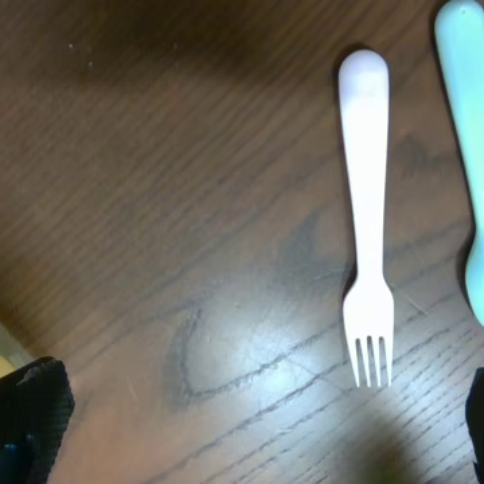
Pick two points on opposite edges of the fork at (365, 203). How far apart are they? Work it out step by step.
True size ≈ 16.6 cm
Opposite edges: (362, 50), (370, 385)
Size in the image = √((370 − 362)² + (385 − 50)²) = 335 px
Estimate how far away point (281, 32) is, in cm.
19.2
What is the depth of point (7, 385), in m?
0.080
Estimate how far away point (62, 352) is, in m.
0.231
